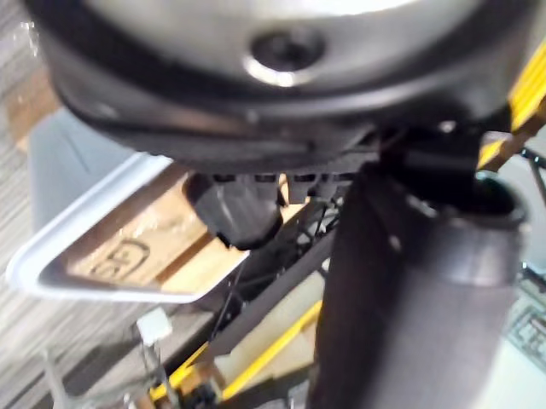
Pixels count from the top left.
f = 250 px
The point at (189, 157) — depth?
65 millimetres
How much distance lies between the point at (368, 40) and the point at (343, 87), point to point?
8 millimetres
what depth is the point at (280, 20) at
40 millimetres
